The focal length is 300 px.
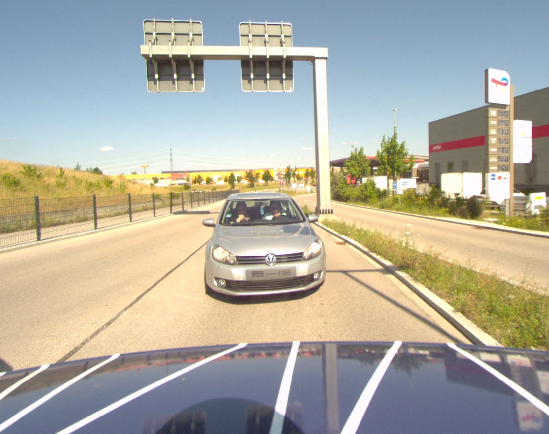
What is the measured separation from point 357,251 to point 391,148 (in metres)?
15.3

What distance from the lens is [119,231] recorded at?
1273 cm

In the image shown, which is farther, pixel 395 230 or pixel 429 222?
pixel 429 222

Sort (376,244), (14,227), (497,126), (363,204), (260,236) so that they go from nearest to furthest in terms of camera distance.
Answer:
(260,236) → (376,244) → (497,126) → (14,227) → (363,204)

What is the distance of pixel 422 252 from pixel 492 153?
7329 millimetres

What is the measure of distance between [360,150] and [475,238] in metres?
20.1

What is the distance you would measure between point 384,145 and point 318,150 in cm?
1049

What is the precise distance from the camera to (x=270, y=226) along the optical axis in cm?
587

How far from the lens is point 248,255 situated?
4.05 meters

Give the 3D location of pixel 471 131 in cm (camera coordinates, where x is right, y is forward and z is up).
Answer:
(2197, 3108, 946)

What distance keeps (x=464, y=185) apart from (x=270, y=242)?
20.2 m

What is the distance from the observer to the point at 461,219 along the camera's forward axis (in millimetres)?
13217

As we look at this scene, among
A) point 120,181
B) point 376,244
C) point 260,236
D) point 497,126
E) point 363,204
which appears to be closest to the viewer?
point 260,236

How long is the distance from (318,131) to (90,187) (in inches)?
1024

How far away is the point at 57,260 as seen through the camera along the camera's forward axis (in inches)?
310

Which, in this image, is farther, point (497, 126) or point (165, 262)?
point (497, 126)

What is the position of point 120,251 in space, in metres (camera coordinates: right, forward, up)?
(-4.15, 8.70, -0.90)

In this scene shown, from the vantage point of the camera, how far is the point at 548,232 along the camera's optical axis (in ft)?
31.3

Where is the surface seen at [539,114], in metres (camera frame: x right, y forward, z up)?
(22.74, 23.32, 8.71)

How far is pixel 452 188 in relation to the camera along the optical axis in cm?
2019

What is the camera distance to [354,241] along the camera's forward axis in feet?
27.3

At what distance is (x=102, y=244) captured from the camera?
9.87m

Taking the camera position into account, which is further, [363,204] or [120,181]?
[120,181]
